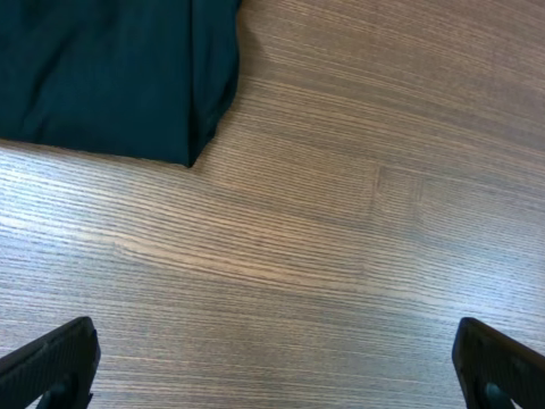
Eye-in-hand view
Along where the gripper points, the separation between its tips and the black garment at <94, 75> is 5 inches.
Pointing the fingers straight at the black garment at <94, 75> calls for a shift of 4 inches left and 2 inches up.
